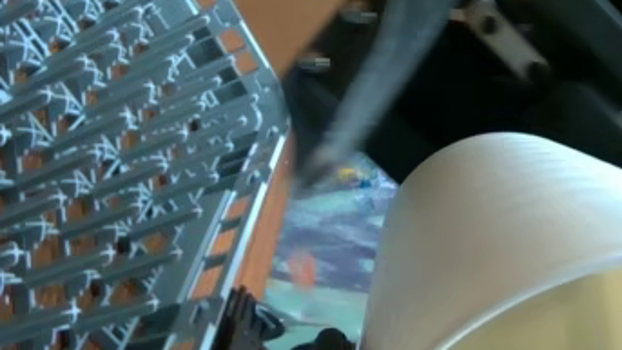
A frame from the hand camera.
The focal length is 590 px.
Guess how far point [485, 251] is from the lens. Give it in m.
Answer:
about 0.077 m
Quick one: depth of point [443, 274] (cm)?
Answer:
about 7.9 cm
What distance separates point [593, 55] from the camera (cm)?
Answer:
about 16.7 cm
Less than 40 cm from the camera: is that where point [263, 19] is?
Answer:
no
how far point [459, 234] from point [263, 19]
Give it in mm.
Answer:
about 853 mm
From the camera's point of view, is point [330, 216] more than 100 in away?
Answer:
no
